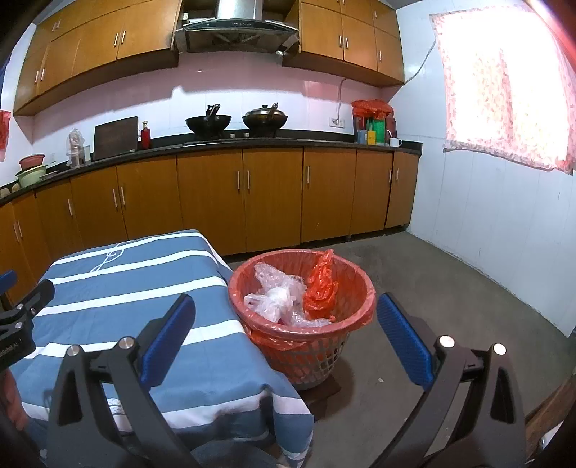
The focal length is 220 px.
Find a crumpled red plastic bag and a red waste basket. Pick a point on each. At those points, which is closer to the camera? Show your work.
Crumpled red plastic bag: pixel (322, 284), depth: about 42.9 cm
Red waste basket: pixel (309, 345), depth: about 32.2 cm
Depths: 32.2 < 42.9
Answer: red waste basket
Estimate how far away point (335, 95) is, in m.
1.749
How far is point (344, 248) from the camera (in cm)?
161.5
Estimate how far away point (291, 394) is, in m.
0.261
